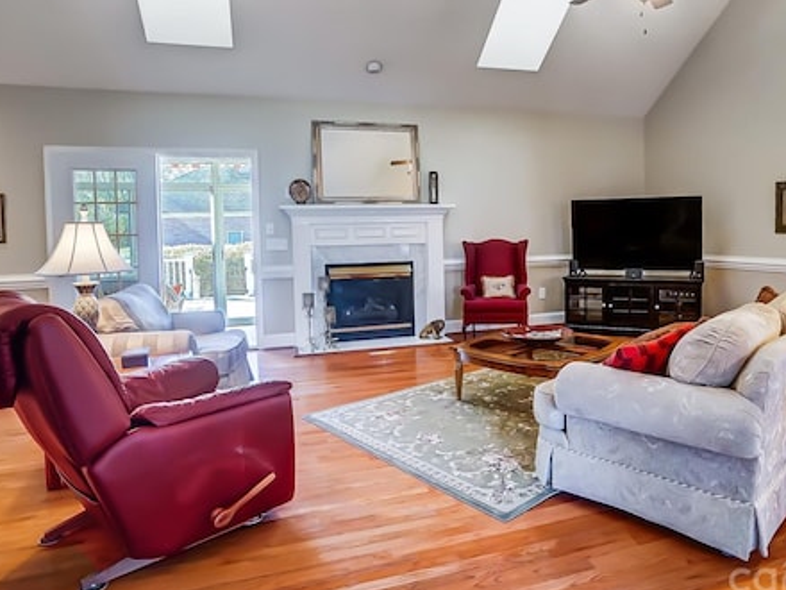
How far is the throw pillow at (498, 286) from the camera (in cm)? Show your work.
Opposite edges: (481, 286), (514, 286)
Physical size ≈ 36.2 cm
Apparent size = 514 - 481 = 33 px
Focal length ≈ 590 px
Depth = focal length × physical size / apparent size = 590 × 36.2 / 33 = 647.2 cm
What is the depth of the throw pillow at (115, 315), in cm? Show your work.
Opposite edges: (96, 328), (139, 328)
Physical size ≈ 29.3 cm
Apparent size = 139 - 96 = 43 px
Depth = focal length × physical size / apparent size = 590 × 29.3 / 43 = 402.0 cm
